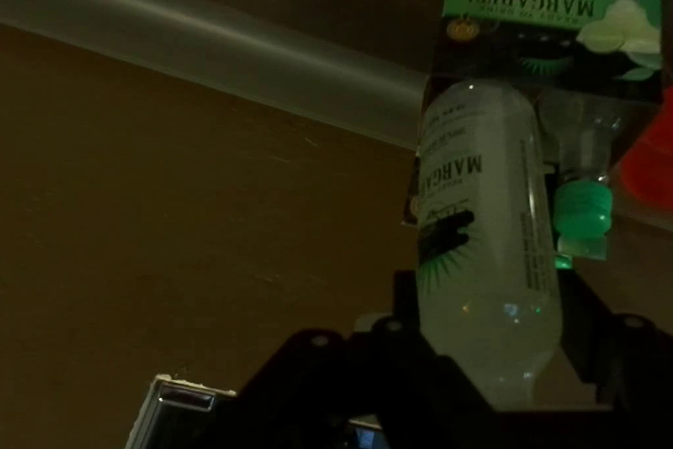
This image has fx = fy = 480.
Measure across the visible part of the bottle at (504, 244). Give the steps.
Actual size ≈ 4.5 cm
Edges: (419, 251), (552, 241)
Size in pixels = sqrt((552 - 419)^2 + (251 - 241)^2) = 133 px
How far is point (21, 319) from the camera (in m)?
0.393
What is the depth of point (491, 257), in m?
0.153
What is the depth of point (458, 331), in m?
0.150
